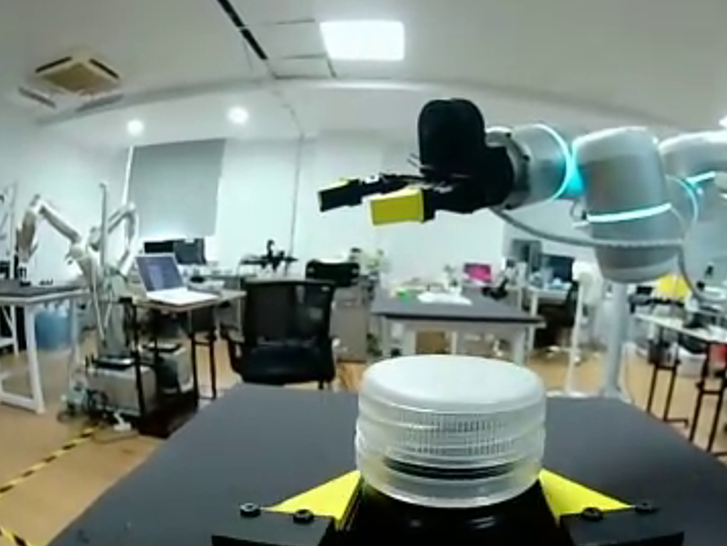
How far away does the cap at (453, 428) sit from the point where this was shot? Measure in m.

0.075 metres

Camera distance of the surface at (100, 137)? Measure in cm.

389.2 centimetres

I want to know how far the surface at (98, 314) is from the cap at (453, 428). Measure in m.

2.741 metres

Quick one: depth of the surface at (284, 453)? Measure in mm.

462 millimetres

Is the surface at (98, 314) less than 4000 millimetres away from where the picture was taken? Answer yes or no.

yes

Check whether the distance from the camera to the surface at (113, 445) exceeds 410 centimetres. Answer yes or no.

no

